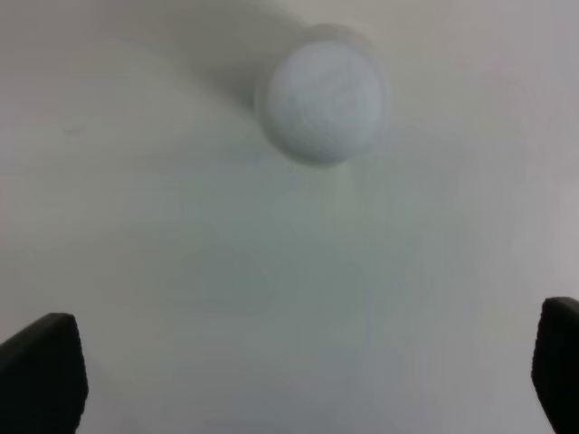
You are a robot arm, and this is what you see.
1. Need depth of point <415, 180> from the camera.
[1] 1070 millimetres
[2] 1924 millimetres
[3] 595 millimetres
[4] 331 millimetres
4
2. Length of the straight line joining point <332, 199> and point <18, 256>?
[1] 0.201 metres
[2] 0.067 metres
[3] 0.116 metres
1
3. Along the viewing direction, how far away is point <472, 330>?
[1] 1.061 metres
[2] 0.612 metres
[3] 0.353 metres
3
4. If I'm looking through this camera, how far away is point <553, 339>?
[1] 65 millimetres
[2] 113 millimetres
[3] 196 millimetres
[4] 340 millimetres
2
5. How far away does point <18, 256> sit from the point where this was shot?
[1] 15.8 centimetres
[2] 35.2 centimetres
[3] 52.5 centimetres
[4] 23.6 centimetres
2
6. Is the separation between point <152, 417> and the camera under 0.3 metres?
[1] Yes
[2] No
2
